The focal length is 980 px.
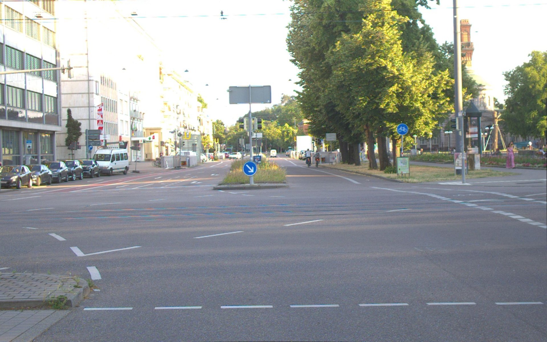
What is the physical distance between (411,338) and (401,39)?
51314mm

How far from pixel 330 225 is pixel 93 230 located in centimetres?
473

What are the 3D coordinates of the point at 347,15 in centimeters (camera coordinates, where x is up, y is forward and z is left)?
(1072, 6928, -535)

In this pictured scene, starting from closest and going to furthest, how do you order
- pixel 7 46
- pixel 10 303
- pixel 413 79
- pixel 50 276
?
pixel 10 303 < pixel 50 276 < pixel 413 79 < pixel 7 46

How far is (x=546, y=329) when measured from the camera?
345 inches

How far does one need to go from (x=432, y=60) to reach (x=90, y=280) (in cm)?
5093

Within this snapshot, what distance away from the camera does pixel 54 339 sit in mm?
8377

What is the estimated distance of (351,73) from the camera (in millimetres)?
59484

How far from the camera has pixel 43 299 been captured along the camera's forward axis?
10.0 m

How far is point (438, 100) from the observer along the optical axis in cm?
5966

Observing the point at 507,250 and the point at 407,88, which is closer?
the point at 507,250

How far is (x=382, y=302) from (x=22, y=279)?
429 centimetres

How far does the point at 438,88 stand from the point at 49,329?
2057 inches

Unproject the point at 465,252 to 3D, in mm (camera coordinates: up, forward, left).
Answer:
(-1299, 15095, -2989)

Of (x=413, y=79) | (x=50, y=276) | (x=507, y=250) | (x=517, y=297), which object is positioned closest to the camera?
(x=517, y=297)

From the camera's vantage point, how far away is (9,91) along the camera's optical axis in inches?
3109

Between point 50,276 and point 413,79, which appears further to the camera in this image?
point 413,79

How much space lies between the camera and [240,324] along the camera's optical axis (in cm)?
905

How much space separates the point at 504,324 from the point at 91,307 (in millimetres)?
4149

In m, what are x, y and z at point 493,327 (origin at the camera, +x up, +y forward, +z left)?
(-1.44, 8.87, -2.02)

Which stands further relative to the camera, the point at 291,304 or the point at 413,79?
the point at 413,79

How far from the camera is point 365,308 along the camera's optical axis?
990 cm

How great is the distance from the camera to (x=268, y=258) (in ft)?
46.7
